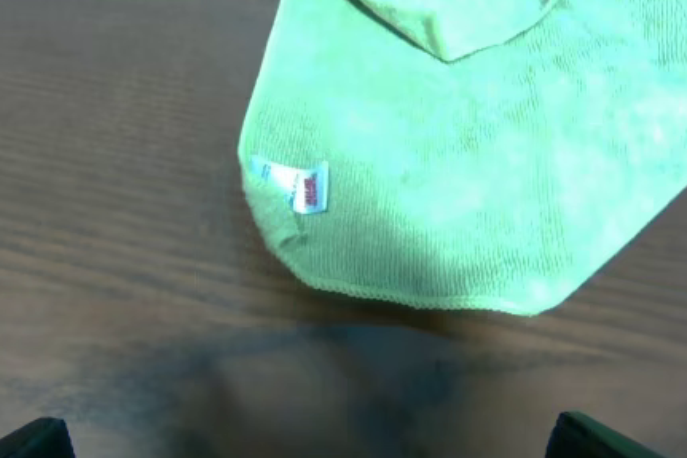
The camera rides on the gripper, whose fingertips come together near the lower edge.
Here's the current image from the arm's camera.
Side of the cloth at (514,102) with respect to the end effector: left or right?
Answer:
Right, judging by the image.
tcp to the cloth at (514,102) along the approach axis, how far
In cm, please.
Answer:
Estimated 18.9 cm.
